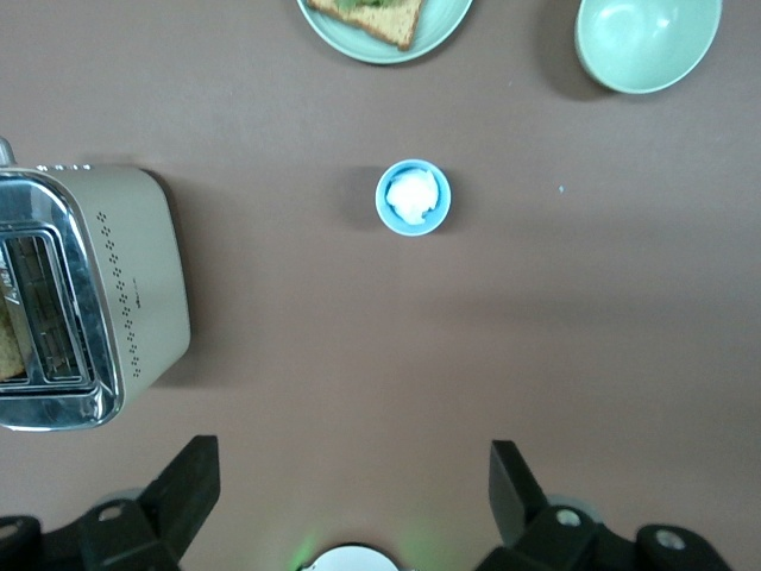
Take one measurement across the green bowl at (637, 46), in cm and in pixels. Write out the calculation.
Physical span ≈ 13.0 cm
Edges: (577, 46), (709, 46)
Span in pixels = 709 − 577 = 132 px
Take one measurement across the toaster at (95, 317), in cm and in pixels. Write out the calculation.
Physical span ≈ 26.5 cm
Edges: (95, 165), (95, 426)
Span in pixels = 426 − 165 = 261 px
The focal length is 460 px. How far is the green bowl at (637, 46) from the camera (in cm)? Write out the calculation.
Distance = focal length × physical span / span in pixels = 460 × 13.0 / 132 = 45.3 cm
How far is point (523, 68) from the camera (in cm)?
51.1
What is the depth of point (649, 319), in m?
0.58
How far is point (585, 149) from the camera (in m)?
0.53
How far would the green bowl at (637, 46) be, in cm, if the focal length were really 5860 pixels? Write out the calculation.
Distance = focal length × physical span / span in pixels = 5860 × 13.0 / 132 = 577.1 cm
